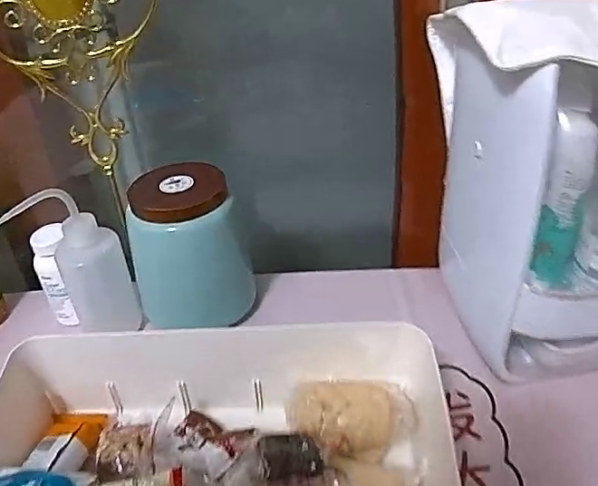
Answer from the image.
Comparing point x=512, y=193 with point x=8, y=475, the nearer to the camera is point x=8, y=475.
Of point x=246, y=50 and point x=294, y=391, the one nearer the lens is point x=294, y=391.
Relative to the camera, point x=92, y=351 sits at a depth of 396 millimetres.
